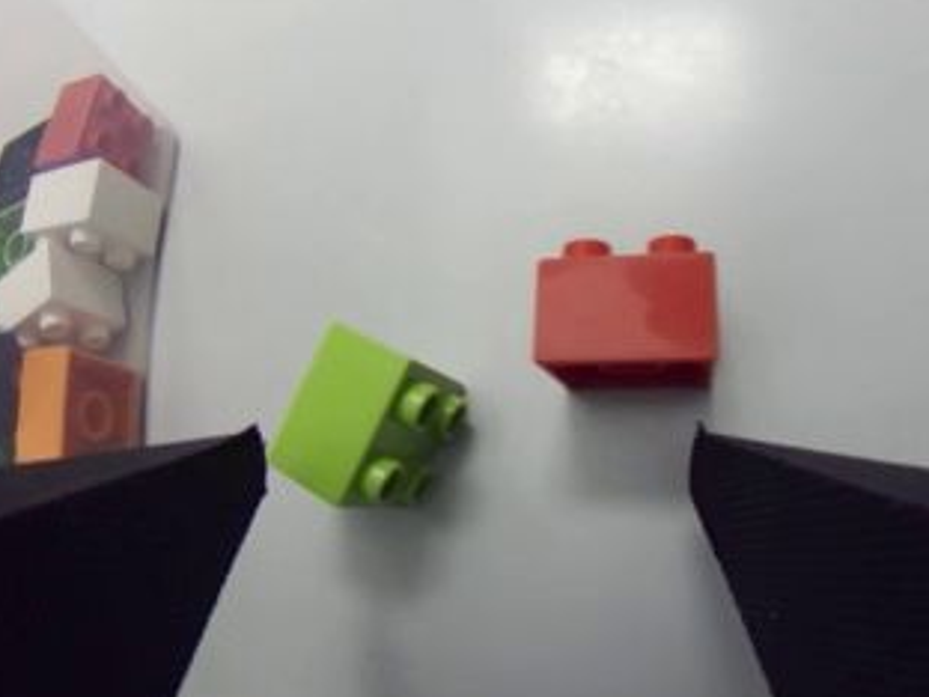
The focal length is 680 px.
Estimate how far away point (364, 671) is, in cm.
13.6
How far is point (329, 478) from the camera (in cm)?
12.1
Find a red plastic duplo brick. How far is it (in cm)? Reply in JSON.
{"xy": [623, 317], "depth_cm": 11.3}
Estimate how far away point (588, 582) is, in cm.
12.9
